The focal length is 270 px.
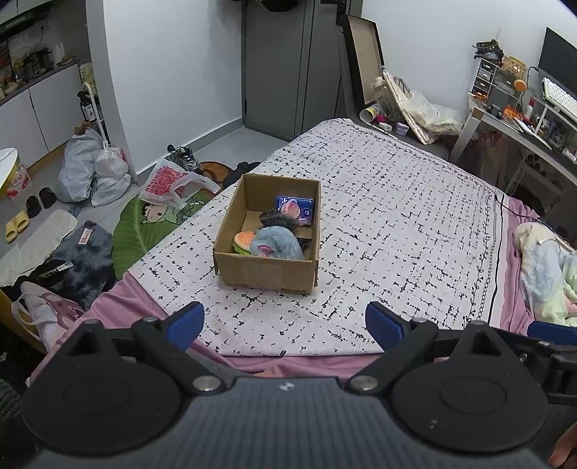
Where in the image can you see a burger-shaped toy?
[242,241]

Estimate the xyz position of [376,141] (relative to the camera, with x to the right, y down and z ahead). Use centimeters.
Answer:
(30.2, -33.1, 81.6)

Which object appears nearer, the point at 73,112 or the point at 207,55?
the point at 207,55

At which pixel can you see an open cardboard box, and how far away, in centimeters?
(265, 276), 40.6 centimeters

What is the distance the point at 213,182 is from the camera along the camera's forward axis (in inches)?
50.15

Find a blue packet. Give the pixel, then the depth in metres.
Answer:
(295, 206), 0.516 metres

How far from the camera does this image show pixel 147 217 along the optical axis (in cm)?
117.2

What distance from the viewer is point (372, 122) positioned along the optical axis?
1.018 metres

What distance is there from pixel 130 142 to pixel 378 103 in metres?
1.230

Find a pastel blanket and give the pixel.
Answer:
(545, 274)

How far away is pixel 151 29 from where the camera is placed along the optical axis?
0.871 m

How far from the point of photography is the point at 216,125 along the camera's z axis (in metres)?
1.646

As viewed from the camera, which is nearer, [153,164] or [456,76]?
[456,76]

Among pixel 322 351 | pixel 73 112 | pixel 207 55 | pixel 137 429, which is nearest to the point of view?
pixel 137 429

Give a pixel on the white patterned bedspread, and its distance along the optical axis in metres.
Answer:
[397,224], 0.552 metres

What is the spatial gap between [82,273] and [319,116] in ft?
4.984

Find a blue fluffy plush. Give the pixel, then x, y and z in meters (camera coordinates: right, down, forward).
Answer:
(278, 242), at (-0.012, 0.003, 0.411)

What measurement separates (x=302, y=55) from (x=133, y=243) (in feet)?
4.397

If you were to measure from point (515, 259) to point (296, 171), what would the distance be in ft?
2.008

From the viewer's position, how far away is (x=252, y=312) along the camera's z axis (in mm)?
412

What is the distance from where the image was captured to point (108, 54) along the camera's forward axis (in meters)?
0.784

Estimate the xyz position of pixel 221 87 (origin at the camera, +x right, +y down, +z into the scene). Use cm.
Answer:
(-41.6, -98.8, 149.1)

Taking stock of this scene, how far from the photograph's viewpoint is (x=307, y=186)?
0.509 metres
